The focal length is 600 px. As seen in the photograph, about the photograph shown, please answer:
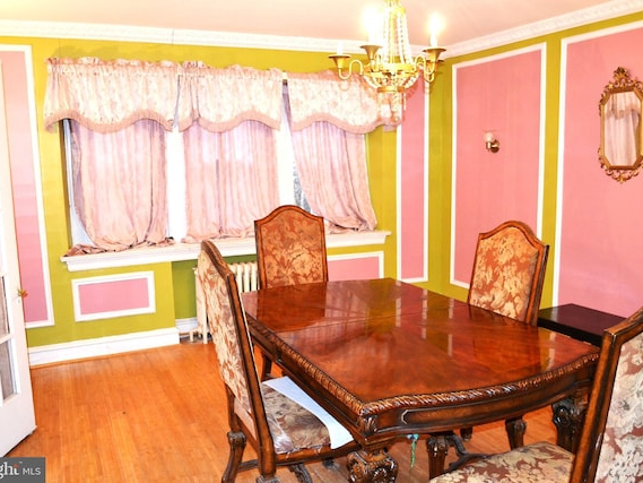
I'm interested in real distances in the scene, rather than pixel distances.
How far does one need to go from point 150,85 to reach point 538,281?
10.5ft

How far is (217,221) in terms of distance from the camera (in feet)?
16.5

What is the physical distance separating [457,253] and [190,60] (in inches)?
115

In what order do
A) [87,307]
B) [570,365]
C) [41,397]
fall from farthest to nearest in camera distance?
[87,307] > [41,397] > [570,365]

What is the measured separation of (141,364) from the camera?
4427mm

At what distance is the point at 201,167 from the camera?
16.2 ft

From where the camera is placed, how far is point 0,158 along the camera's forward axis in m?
3.09

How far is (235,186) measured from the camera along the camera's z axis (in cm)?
506

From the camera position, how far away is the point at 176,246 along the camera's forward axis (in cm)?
475

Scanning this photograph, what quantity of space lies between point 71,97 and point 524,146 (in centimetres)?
345

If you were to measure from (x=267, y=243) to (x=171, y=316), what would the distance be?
154 cm

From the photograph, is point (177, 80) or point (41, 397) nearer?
point (41, 397)

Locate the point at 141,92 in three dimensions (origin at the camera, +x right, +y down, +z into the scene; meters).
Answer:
(-1.35, -1.12, 4.52)

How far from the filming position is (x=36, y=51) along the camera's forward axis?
4295 mm

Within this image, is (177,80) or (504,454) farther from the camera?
(177,80)

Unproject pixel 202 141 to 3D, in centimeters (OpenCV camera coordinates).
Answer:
(-97, -82, 493)

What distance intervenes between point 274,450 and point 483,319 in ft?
3.55

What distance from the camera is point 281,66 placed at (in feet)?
16.5

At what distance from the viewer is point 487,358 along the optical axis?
212 centimetres

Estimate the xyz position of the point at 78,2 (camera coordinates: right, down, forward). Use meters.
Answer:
(-1.49, -1.47, 3.71)

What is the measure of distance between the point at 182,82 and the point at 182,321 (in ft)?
6.43

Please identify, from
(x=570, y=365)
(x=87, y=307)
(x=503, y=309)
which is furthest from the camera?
(x=87, y=307)

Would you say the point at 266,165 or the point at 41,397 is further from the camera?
the point at 266,165
